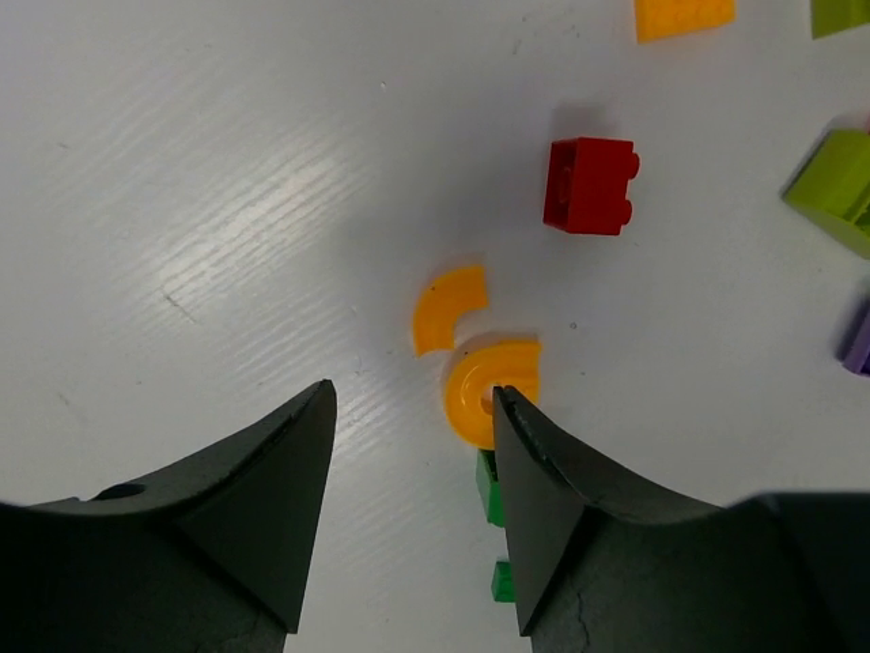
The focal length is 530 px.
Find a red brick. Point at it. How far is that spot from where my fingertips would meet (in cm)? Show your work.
Where the fingertips would meet: at (411, 393), depth ≈ 14.9 cm
Red brick: at (587, 185), depth ≈ 17.7 cm
Ahead = object depth − fingertip depth = 17.7 − 14.9 = 2.8 cm
Right of the fingertips ≈ 5.8 cm
Down from the fingertips ≈ -6.6 cm
Distance = √(ahead² + right² + down²) = √(2.8² + 5.8² + (-6.6)²) = 9.2 cm
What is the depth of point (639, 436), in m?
0.242
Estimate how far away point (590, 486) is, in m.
0.079
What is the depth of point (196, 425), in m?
0.225
